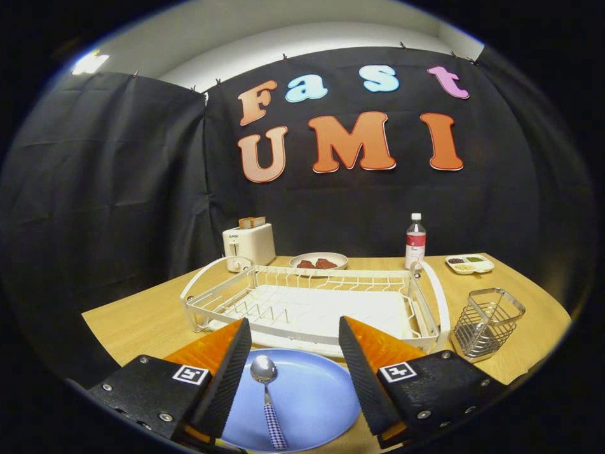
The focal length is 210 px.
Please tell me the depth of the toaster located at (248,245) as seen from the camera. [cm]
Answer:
66.7
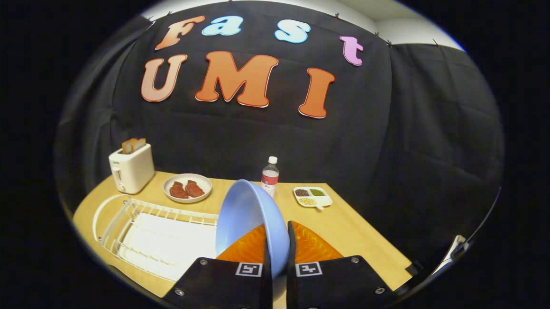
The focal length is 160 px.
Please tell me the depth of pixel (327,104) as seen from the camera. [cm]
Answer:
71.3
